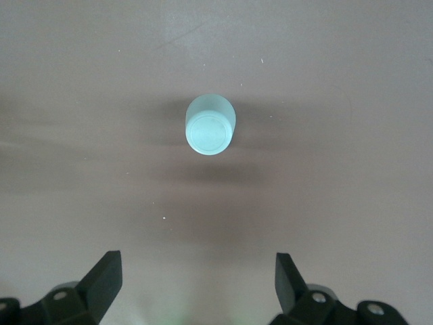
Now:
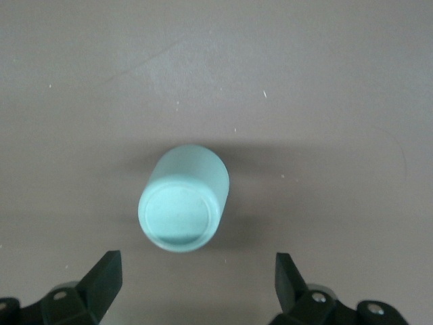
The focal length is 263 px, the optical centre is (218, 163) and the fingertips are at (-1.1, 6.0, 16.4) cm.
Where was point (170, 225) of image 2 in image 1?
[204, 139]
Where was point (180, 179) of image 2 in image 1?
[210, 113]
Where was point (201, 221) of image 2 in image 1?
[221, 138]
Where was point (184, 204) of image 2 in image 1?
[213, 127]
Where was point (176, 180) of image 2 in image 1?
[208, 113]
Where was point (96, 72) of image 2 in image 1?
[150, 42]
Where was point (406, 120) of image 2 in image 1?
[354, 81]
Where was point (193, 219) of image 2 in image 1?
[217, 136]
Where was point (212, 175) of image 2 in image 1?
[227, 112]
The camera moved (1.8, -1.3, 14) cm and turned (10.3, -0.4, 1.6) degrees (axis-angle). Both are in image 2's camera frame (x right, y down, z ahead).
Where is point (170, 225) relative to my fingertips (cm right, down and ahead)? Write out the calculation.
In image 1: (204, 139)
Lens distortion: small
With the camera's turn undone = (204, 139) rotated by (-10.3, 0.4, -1.6) degrees = (206, 187)
Shift in y = 187 - 225 = -38 px
Pixels from centre = 187 - 163 = 24 px
Depth = (focal length * move down - pixels from centre * move ahead) / shift = (263 * (-1.3) - 24 * 14) / (-38) = (-341.9 - 336) / (-38) = -677.9 / (-38) = 17.8 cm
Right of the camera = (x - centre x) * depth / focal length = (170 - 218) * 17.8 / 263 = -3.2 cm
Down from the camera = (y - centre y) * depth / focal length = (225 - 163) * 17.8 / 263 = 4.2 cm
Offset = (right, down, depth) - fingertips = (-3.2, 4.2, 17.8) - (-1.1, 6.0, 16.4) = (-2.1, -1.8, 1.4) cm
If I closed now, would that point be between the fingertips? no
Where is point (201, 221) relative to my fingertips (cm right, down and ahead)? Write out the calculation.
In image 1: (221, 138)
Lens distortion: small
With the camera's turn undone = (221, 138) rotated by (-10.3, 0.4, -1.6) degrees = (223, 185)
Shift in y = 185 - 221 = -36 px
Pixels from centre = 185 - 163 = 22 px
Depth = (focal length * move down - pixels from centre * move ahead) / shift = (263 * (-1.3) - 22 * 14) / (-36) = (-341.9 - 308) / (-36) = -649.9 / (-36) = 18.1 cm
Right of the camera = (x - centre x) * depth / focal length = (201 - 218) * 18.1 / 263 = -1.2 cm
Down from the camera = (y - centre y) * depth / focal length = (221 - 163) * 18.1 / 263 = 4.0 cm
Offset = (right, down, depth) - fingertips = (-1.2, 4.0, 18.1) - (-1.1, 6.0, 16.4) = (-0.1, -2.0, 1.7) cm
If I closed now, would that point be between the fingertips? no
